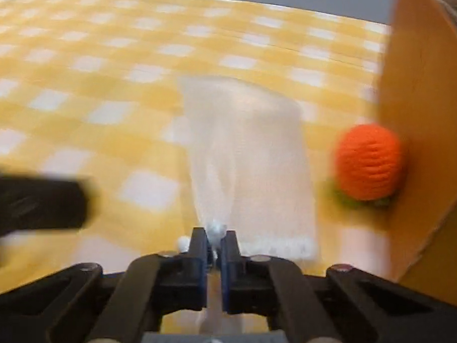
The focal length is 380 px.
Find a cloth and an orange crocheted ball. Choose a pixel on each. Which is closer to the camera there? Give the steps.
Cloth: pixel (49, 83), depth ≈ 29.0 cm
Orange crocheted ball: pixel (371, 152), depth ≈ 17.3 cm
Depths: 17.3 < 29.0
Closer: orange crocheted ball
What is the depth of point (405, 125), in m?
0.190
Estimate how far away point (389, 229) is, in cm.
18.1
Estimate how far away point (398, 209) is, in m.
0.173
